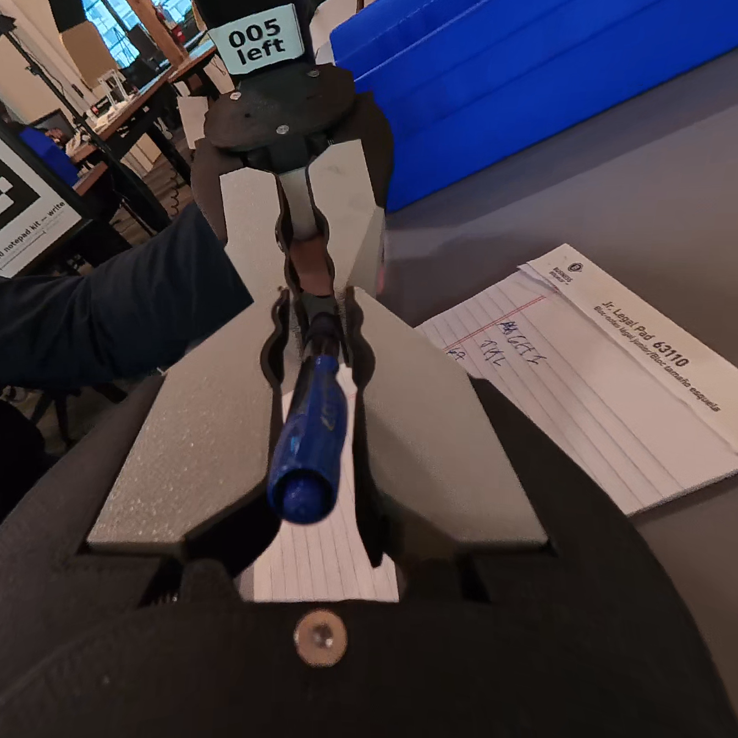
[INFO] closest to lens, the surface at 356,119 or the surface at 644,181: the surface at 356,119
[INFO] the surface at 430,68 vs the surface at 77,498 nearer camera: the surface at 77,498
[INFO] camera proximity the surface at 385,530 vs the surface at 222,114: the surface at 385,530
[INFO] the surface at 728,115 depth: 25.0 centimeters
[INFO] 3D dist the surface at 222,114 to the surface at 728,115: 26.5 centimeters
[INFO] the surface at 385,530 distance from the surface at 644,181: 25.7 centimeters
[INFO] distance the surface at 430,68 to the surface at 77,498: 29.4 centimeters
